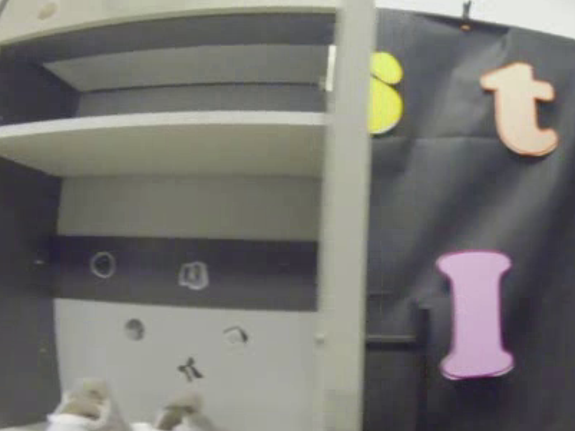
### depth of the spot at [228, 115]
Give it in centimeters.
around 48.6 centimeters

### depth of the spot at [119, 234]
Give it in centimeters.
around 74.3 centimeters

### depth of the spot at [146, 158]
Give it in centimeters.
around 64.8 centimeters

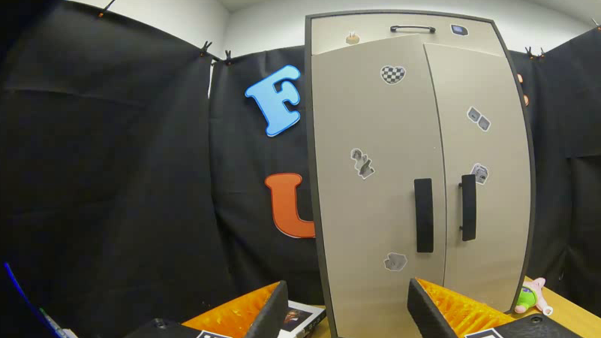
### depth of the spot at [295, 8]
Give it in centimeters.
around 144.6 centimeters

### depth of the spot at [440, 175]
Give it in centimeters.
around 37.1 centimeters

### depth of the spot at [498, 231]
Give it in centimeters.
around 35.1 centimeters

